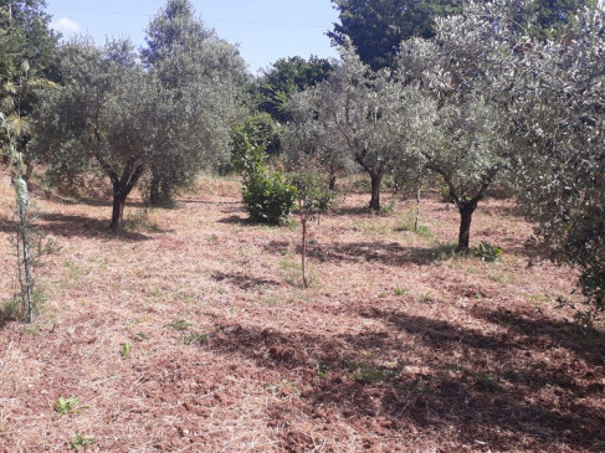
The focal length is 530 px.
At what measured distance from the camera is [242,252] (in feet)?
39.0

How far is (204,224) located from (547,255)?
467 inches

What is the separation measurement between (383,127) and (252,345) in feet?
46.5

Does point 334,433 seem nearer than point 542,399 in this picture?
Yes

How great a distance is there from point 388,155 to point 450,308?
1043cm

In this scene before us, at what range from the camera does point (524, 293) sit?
9585 mm

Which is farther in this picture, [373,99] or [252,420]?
[373,99]

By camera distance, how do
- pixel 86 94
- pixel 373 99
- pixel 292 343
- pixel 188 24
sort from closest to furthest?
pixel 292 343
pixel 86 94
pixel 373 99
pixel 188 24

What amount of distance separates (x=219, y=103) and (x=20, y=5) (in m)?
15.2

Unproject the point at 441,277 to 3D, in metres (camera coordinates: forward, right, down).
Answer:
(10.54, 2.72, 1.00)

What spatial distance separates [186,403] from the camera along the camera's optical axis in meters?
4.54

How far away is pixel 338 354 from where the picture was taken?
5991mm

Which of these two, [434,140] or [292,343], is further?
[434,140]

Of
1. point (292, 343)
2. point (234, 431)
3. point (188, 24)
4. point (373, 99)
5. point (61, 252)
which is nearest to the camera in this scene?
point (234, 431)

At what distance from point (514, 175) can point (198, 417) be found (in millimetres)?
4590

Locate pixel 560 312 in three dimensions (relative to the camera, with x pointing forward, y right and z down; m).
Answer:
(8.59, 4.08, 1.36)

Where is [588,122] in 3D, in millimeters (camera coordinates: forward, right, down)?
(4679, 2451, -897)

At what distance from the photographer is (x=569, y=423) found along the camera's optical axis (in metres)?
4.73

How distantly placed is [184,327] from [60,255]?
4.90 metres

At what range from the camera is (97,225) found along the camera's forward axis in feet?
47.5

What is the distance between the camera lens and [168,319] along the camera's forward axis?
678cm

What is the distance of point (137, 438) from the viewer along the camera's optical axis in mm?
4006

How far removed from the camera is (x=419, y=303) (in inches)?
341
